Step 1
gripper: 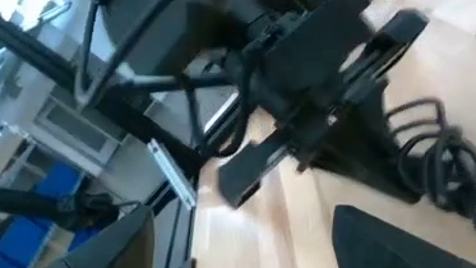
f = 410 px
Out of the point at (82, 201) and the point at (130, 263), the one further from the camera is the point at (82, 201).
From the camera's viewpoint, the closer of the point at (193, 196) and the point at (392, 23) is the point at (392, 23).
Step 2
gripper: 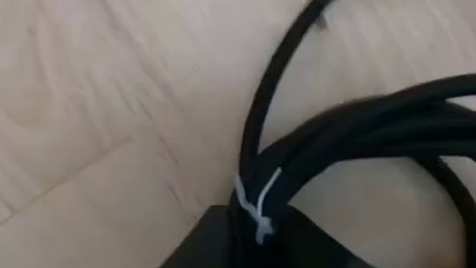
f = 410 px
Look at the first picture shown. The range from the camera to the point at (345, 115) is 10.4 in.
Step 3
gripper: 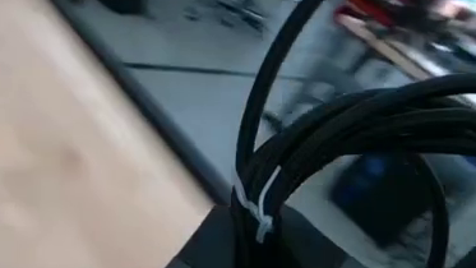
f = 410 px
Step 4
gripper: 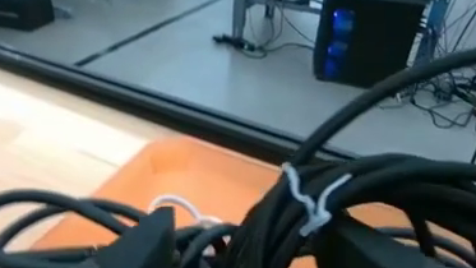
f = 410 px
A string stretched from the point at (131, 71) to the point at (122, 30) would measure 28.0 in.
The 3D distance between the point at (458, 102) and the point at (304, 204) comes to 105.6 in.
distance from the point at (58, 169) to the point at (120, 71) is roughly 88.2 in
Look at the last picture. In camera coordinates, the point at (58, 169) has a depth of 11.5 in.
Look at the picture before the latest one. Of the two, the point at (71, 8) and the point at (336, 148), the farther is the point at (71, 8).
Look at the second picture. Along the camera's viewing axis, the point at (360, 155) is 4.2 in out.
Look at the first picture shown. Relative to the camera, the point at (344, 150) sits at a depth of 10.6 in.
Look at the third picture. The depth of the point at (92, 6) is 117.1 in.
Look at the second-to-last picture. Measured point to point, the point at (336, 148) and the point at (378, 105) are 0.7 in apart.
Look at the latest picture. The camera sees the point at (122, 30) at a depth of 117.6 in.
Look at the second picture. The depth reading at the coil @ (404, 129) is 4.2 in.
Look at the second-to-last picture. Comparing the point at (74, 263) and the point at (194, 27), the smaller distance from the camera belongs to the point at (74, 263).
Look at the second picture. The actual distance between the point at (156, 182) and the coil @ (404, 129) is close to 2.6 in.
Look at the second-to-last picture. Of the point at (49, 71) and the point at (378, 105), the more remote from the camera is the point at (49, 71).
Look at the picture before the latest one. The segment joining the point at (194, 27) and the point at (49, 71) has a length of 136.5 in.
